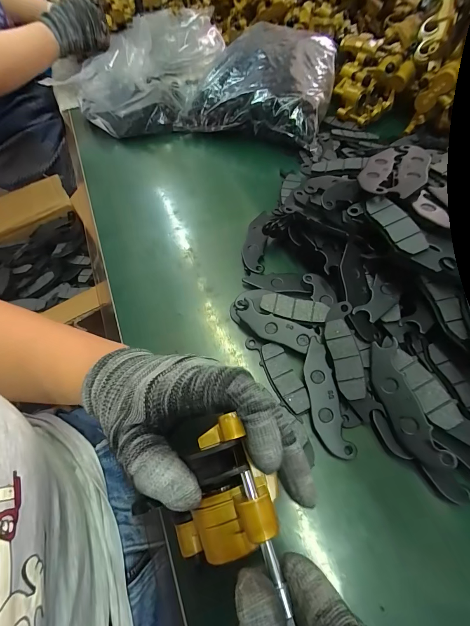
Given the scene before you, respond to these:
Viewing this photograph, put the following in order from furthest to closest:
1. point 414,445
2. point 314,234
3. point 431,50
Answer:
point 431,50 > point 314,234 > point 414,445

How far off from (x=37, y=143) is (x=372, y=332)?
807 mm

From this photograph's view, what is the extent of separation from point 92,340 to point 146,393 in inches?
4.53

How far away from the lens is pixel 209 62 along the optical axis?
493 mm

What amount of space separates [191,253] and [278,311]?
0.141 metres

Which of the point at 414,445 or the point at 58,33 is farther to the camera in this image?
the point at 58,33

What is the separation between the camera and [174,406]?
0.513 feet

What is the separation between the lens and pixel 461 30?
40.8cm

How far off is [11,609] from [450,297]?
0.335m

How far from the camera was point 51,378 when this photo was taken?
9.73 inches

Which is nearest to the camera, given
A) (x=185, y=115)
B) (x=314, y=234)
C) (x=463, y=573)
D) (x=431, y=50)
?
(x=314, y=234)

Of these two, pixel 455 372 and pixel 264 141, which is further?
pixel 264 141

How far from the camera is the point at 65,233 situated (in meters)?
0.603

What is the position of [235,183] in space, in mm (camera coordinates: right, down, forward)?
(0, -249, 563)

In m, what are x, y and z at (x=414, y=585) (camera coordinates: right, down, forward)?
(0.384, 0.583, 0.628)

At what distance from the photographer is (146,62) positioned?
47.3 cm

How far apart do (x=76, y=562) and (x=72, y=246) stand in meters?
0.533

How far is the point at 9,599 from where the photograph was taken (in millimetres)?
123

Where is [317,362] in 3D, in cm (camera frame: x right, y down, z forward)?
(7.8, 4.7, 27.8)

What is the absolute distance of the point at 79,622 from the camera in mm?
169

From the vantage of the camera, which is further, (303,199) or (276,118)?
(276,118)

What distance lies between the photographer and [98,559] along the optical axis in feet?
0.689

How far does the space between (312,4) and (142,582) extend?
38.41 inches
